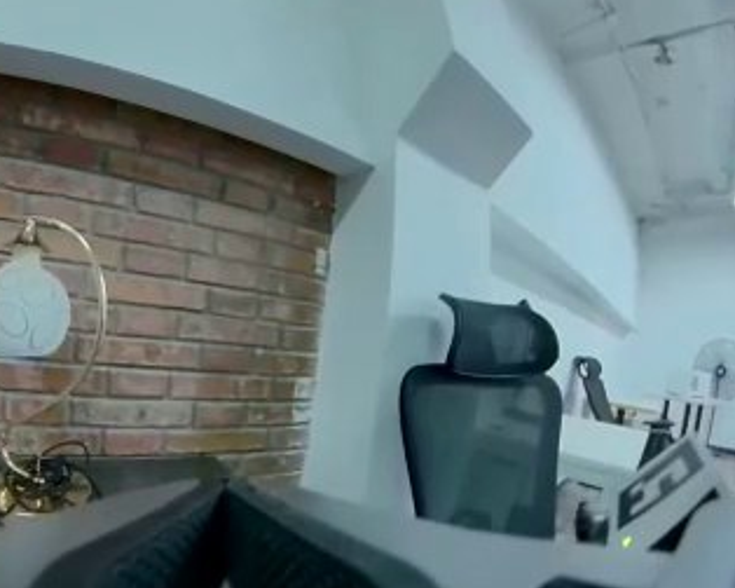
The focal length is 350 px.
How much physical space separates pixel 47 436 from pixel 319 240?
0.716 m

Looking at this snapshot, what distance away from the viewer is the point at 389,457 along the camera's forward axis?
72.0 centimetres

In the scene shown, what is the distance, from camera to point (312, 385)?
83.0 centimetres

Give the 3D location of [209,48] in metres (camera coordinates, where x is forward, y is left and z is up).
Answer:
(0.506, 0.240, 0.439)

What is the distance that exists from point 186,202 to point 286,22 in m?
0.443

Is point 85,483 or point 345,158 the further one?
point 345,158

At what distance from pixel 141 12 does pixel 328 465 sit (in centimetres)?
96.6

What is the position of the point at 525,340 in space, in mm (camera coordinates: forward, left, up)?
(831, -359, -101)

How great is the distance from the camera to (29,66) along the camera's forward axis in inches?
12.66

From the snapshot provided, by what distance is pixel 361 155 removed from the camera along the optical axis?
767 mm

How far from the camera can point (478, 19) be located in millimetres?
799

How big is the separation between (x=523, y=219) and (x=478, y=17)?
0.724 m

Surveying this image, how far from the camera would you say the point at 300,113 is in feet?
2.121

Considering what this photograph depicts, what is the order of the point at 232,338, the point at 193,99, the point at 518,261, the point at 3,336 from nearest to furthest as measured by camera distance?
the point at 3,336
the point at 193,99
the point at 232,338
the point at 518,261

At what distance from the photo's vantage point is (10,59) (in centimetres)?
29.3

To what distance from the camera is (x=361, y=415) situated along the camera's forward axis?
72.5cm

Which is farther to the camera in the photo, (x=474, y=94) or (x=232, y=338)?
(x=474, y=94)

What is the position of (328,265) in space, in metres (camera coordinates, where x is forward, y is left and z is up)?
(0.869, 0.091, 0.069)

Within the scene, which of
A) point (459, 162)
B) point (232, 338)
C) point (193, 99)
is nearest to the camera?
point (193, 99)

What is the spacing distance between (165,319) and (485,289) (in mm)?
814

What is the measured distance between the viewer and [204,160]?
63.6 centimetres

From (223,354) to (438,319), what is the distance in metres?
0.484

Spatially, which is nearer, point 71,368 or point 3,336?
point 3,336
